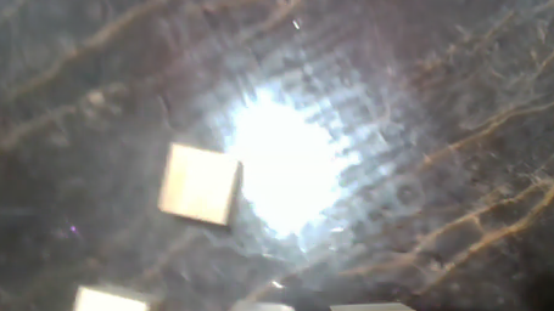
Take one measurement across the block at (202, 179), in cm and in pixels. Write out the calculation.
Physical size ≈ 3.2 cm
Opposite edges: (193, 221), (209, 150)
Apparent size = √((209 − 193)² + (221 − 150)²) = 73 px
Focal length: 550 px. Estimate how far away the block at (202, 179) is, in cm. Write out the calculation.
Depth = focal length × physical size / apparent size = 550 × 3.2 / 73 = 24.1 cm
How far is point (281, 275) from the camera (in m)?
0.27
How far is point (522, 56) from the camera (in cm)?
26.4
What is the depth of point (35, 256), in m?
0.27
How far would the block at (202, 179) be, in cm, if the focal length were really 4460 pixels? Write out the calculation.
Depth = focal length × physical size / apparent size = 4460 × 3.2 / 73 = 195.5 cm
